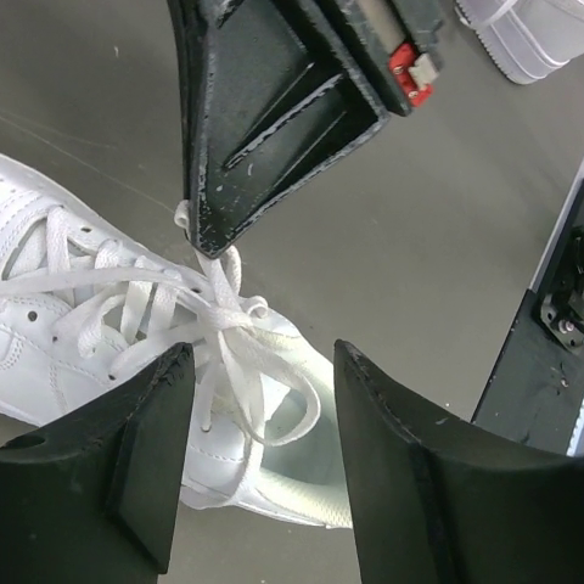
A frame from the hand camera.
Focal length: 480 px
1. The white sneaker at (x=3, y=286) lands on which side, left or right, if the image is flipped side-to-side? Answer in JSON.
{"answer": "right"}
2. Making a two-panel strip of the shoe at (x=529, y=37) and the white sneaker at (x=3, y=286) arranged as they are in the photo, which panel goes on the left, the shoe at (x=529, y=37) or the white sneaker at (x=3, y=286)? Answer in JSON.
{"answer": "the white sneaker"}
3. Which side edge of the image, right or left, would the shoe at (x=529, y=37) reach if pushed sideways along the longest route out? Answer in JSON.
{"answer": "left"}
